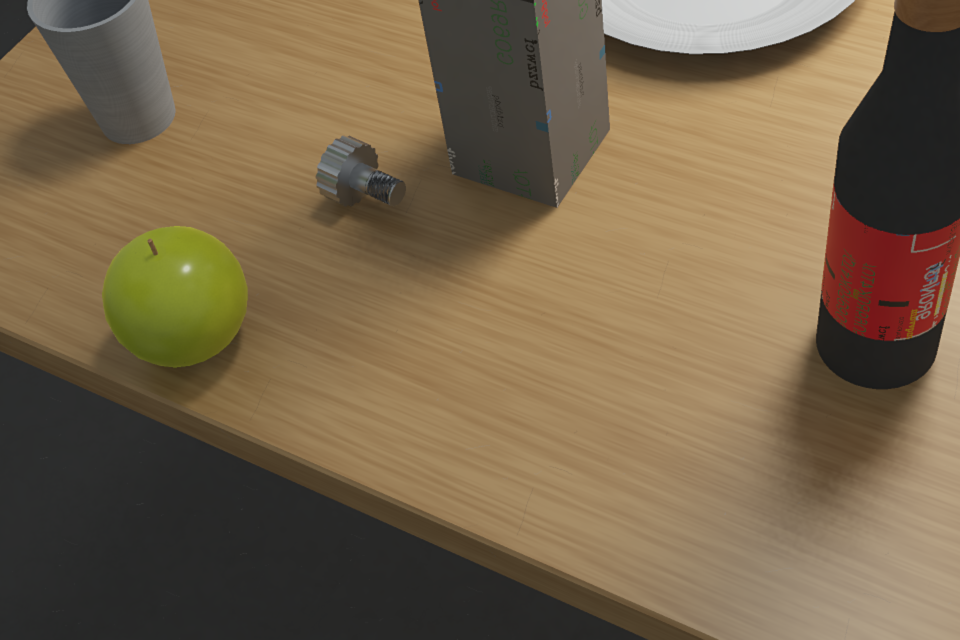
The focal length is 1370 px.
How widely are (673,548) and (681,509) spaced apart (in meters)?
0.021

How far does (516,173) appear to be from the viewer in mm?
774

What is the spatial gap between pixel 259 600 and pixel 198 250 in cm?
106.6

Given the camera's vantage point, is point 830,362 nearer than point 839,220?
No

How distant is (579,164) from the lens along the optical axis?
0.787 m

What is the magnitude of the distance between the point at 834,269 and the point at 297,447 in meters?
0.280

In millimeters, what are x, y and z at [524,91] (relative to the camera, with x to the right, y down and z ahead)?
(23, -120, 718)

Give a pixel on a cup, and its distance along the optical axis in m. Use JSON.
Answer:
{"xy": [110, 62], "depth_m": 0.799}

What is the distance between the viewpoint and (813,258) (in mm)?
735

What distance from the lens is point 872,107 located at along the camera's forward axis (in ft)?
1.856

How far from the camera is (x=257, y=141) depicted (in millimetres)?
845

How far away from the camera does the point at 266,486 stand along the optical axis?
5.886ft

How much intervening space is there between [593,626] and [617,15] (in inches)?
36.94

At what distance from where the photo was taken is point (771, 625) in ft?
1.995

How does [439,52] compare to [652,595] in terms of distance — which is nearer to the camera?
[652,595]

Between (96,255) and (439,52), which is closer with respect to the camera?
(439,52)

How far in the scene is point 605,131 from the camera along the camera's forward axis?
31.78 inches

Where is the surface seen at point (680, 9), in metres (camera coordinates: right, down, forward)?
(0.127, -0.197, 0.868)
